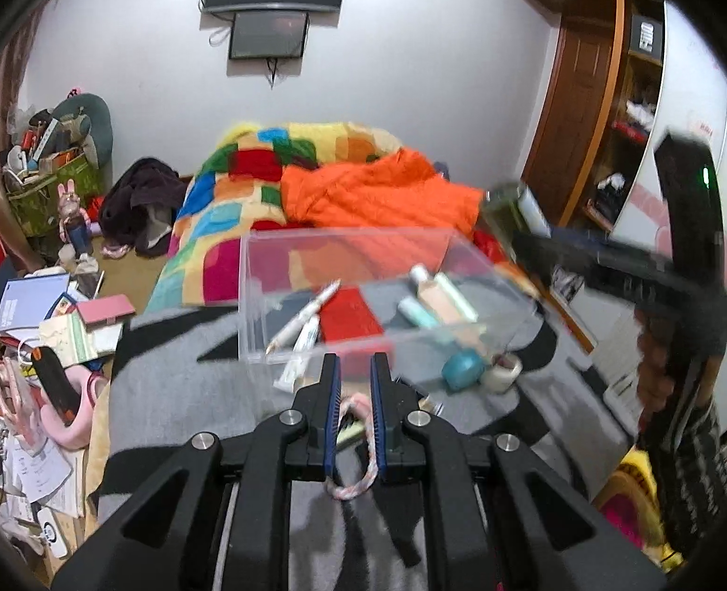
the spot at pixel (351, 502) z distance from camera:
6.3 inches
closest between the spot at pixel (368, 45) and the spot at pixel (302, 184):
the spot at pixel (302, 184)
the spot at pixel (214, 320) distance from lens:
10.6 inches
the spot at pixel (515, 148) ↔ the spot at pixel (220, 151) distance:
90.4 inches
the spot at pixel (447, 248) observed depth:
14.5 inches
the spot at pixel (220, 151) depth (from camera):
27.9 inches
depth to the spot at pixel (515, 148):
78.0 inches
